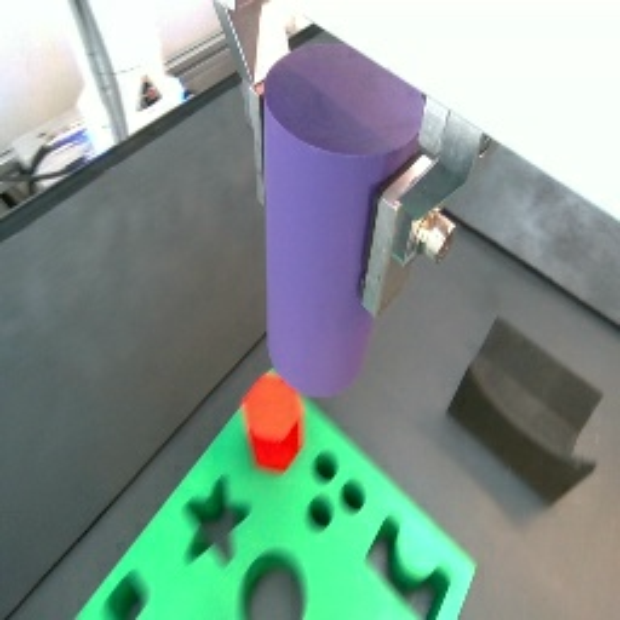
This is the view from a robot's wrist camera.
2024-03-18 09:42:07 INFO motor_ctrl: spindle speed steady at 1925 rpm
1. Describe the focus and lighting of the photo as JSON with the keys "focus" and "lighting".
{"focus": "somewhat soft, with the board blurry", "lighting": "bright, with the top edge washed out"}
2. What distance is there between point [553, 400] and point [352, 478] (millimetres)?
Roughly 250 mm.
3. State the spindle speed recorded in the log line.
1925 rpm
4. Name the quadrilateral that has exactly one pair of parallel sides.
A trapezoid (or trapezium)
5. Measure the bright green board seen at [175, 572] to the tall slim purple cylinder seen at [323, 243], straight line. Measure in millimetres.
Roughly 269 mm.
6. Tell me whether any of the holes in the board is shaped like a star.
Yes, one of the holes in the board is star-shaped.
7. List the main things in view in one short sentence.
In view are a purple cylinder held in metal gripper jaws, a red peg, a green board with shaped holes, and a dark block with a curved hollow.
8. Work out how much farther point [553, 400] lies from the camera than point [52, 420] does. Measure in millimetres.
Roughly 71 mm.
